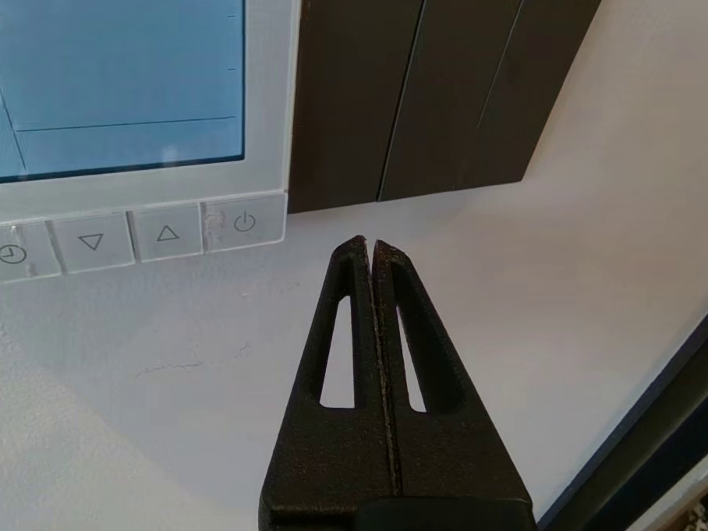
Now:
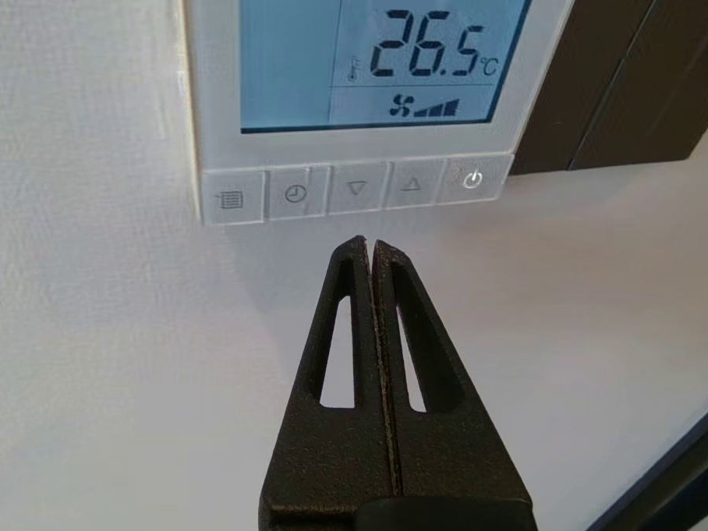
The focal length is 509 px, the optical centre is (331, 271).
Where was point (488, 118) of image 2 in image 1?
[242, 155]
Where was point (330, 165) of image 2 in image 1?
[46, 220]
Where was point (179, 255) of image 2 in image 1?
out of view
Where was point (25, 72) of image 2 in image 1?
out of view
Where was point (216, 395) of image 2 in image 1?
[31, 463]
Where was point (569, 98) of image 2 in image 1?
[350, 126]
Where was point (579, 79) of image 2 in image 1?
[355, 105]
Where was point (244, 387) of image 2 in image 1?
[65, 451]
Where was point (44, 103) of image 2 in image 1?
out of view
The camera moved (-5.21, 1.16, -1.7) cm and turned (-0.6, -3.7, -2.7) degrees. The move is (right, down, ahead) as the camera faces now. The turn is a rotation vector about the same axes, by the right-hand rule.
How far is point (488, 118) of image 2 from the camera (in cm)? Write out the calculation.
Match in image 1: (242, 155)
Lens distortion: small
With the camera's turn undone = (242, 155) rotated by (0.6, 3.7, 2.7) degrees = (281, 147)
Shift in x = 281 - 488 = -207 px
Pixels from centre = 281 - 331 = -50 px
Depth = (focal length · move right - pixels from centre · move ahead) / shift = (509 · (-5.21) - (-50) · (-1.7)) / (-207) = (-2651.89 - 85) / (-207) = -2736.89 / (-207) = 13.2 cm
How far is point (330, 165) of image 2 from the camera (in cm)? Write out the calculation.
Match in image 1: (46, 220)
Lens distortion: small
With the camera's turn undone = (46, 220) rotated by (0.6, 3.7, 2.7) degrees = (90, 204)
Shift in x = 90 - 330 = -240 px
Pixels from centre = 90 - 331 = -241 px
Depth = (focal length · move right - pixels from centre · move ahead) / shift = (509 · (-5.21) - (-241) · (-1.7)) / (-240) = (-2651.89 - 409.7) / (-240) = -3061.59 / (-240) = 12.8 cm
